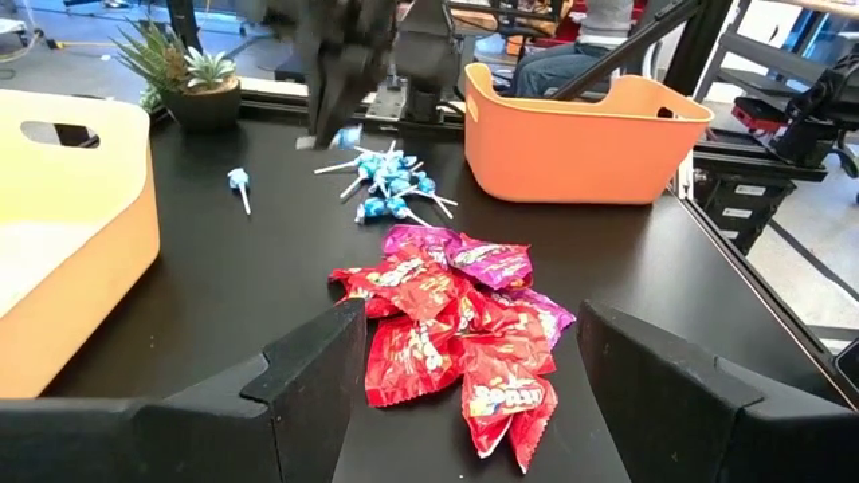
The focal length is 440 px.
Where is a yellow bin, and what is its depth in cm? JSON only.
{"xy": [78, 216], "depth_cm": 38.0}
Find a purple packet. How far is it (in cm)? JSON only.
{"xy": [497, 263], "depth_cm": 36.6}
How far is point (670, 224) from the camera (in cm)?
52.0
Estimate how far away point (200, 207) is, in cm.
44.5
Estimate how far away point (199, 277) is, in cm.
36.4
